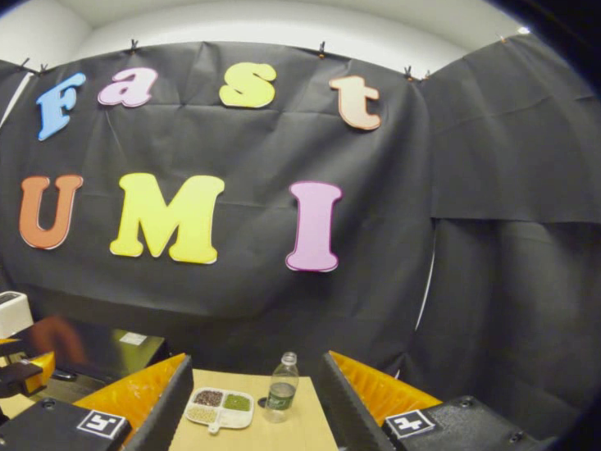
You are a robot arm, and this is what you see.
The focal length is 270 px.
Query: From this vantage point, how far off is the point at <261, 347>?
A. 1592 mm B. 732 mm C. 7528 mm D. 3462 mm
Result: B. 732 mm
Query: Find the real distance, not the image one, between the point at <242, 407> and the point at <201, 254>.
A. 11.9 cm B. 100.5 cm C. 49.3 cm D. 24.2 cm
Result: C. 49.3 cm
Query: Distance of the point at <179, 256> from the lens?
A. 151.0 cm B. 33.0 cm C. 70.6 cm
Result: C. 70.6 cm
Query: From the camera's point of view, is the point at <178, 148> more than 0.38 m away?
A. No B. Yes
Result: B. Yes
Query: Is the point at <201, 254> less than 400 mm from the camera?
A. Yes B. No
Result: B. No
